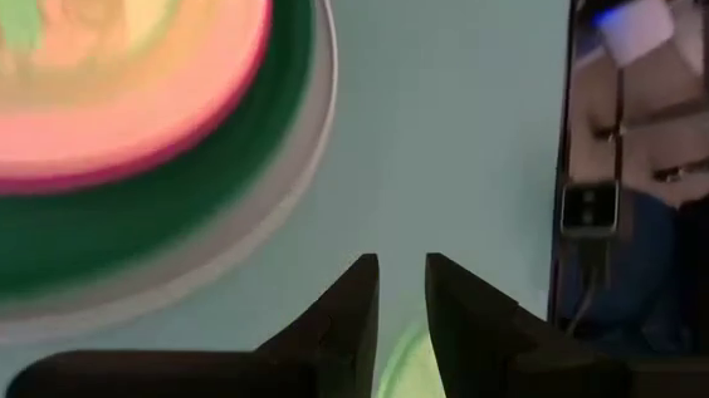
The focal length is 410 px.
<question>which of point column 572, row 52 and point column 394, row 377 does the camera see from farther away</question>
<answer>point column 572, row 52</answer>
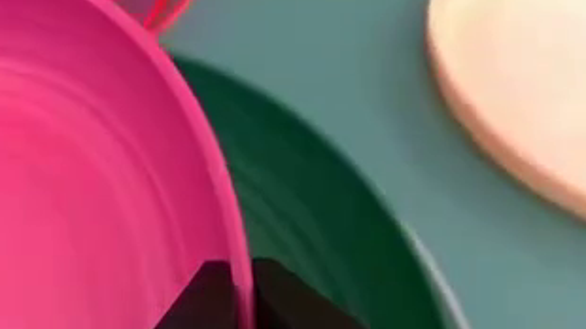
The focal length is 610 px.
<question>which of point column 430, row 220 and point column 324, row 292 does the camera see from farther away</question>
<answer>point column 430, row 220</answer>
